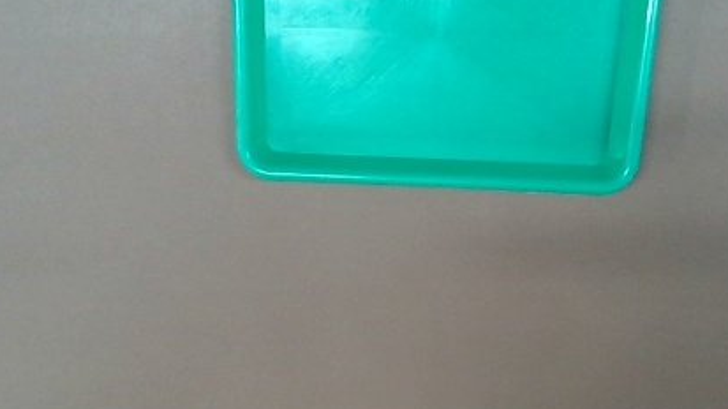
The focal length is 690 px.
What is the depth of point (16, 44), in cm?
58.8
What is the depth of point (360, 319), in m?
0.65
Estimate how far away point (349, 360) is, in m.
0.66
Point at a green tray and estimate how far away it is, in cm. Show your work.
Pixel: (446, 14)
Edge pixels: (235, 20), (654, 27)
Size in pixels = √((654 − 235)² + (27 − 20)²) = 419 px
Physical size ≈ 33.3 cm
Depth = focal length × physical size / size in pixels = 690 × 33.3 / 419 = 54.8 cm
